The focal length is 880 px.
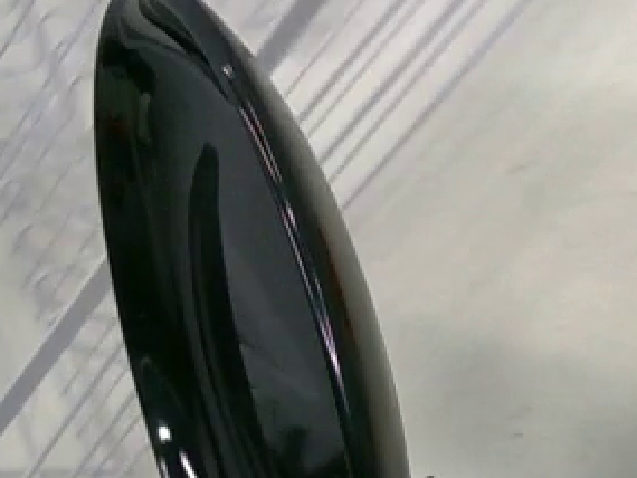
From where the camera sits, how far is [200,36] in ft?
0.455

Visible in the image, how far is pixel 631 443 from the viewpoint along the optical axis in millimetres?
282

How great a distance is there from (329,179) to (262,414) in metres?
0.235

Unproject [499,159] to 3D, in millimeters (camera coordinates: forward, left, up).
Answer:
(354, -73, 31)

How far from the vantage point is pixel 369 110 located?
41.1cm

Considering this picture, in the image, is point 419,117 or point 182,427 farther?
point 419,117

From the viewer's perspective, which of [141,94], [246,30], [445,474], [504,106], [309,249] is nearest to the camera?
[309,249]

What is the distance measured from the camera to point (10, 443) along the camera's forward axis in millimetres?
536

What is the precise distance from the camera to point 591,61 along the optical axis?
339 mm

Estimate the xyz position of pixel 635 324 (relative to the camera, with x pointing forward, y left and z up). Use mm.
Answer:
(294, -109, -29)

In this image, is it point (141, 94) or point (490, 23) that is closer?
point (141, 94)

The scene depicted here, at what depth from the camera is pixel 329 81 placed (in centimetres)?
43.5

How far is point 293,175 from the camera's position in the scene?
0.119m

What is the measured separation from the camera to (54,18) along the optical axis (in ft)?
2.100

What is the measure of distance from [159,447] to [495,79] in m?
0.216

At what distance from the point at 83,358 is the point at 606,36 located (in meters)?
0.329

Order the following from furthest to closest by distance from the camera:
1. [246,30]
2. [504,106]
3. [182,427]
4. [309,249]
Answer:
[246,30] > [504,106] > [182,427] > [309,249]

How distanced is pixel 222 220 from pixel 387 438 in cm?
8.2

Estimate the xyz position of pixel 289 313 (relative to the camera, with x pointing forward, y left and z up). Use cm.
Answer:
(17.3, 0.5, -1.5)

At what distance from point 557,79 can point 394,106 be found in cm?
8.1

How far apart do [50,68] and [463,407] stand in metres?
0.416

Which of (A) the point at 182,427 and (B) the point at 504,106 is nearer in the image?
(A) the point at 182,427

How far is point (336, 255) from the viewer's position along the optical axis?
0.382 ft
